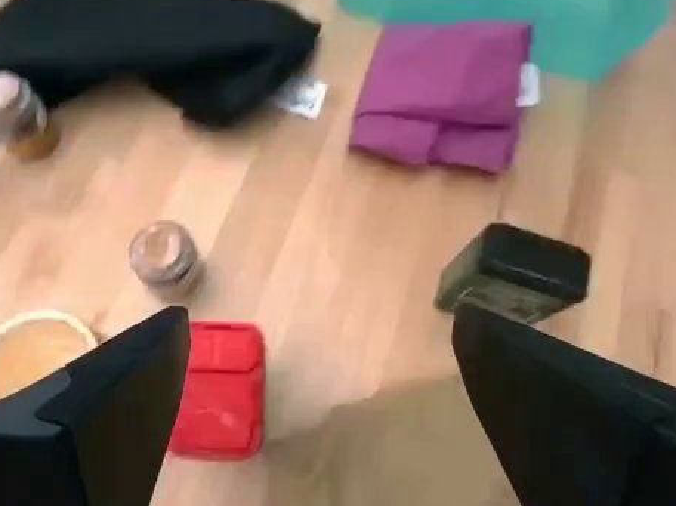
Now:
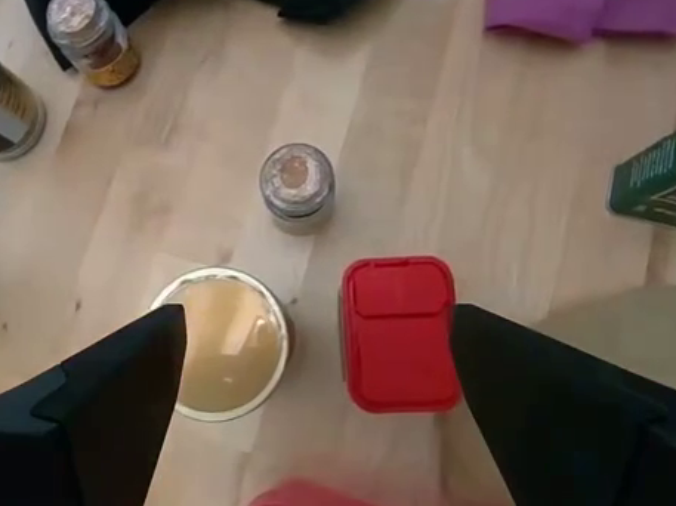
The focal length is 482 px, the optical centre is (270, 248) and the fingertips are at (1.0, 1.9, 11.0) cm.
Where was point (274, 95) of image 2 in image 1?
[168, 181]
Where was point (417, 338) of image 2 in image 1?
[228, 391]
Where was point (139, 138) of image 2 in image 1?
[45, 204]
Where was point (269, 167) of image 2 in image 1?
[139, 239]
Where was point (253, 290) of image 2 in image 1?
[82, 339]
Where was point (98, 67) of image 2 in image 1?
[19, 141]
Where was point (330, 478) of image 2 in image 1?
out of view
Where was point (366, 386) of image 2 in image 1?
[179, 431]
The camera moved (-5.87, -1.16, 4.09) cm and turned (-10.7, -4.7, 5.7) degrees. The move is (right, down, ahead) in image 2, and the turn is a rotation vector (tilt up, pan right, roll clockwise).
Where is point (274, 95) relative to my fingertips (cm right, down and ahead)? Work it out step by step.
In image 1: (168, 181)
Lens distortion: small
Without the rotation = (168, 181) rotated by (10.7, 4.7, -5.7) degrees = (194, 97)
Parallax in x = 194 - 274 = -80 px
Pixels from centre = 194 - 270 = -76 px
Depth = (focal length * move right - pixels from centre * move ahead) / parallax = (482 * (-5.87) - (-76) * 4.09) / (-80) = (-2829.34 - (-310.84)) / (-80) = -2518.5 / (-80) = 31.5 cm
Right of the camera = (x - centre x) * depth / focal length = (274 - 270) * 31.5 / 482 = 0.3 cm
Down from the camera = (y - centre y) * depth / focal length = (95 - 248) * 31.5 / 482 = -10.0 cm
Offset = (right, down, depth) - fingertips = (0.3, -10.0, 31.5) - (1.0, 1.9, 11.0) = (-0.7, -11.9, 20.5) cm
Between the fingers? no
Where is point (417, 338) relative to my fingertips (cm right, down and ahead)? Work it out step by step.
In image 1: (228, 391)
Lens distortion: small
Without the rotation = (228, 391) rotated by (10.7, 4.7, -5.7) degrees = (278, 298)
Parallax in x = 278 - 417 = -139 px
Pixels from centre = 278 - 270 = 8 px
Depth = (focal length * move right - pixels from centre * move ahead) / parallax = (482 * (-5.87) - 8 * 4.09) / (-139) = (-2829.34 - 32.72) / (-139) = -2862.06 / (-139) = 20.6 cm
Right of the camera = (x - centre x) * depth / focal length = (417 - 270) * 20.6 / 482 = 6.3 cm
Down from the camera = (y - centre y) * depth / focal length = (338 - 248) * 20.6 / 482 = 3.8 cm
Offset = (right, down, depth) - fingertips = (6.3, 3.8, 20.6) - (1.0, 1.9, 11.0) = (5.3, 1.9, 9.6) cm
Between the fingers? no
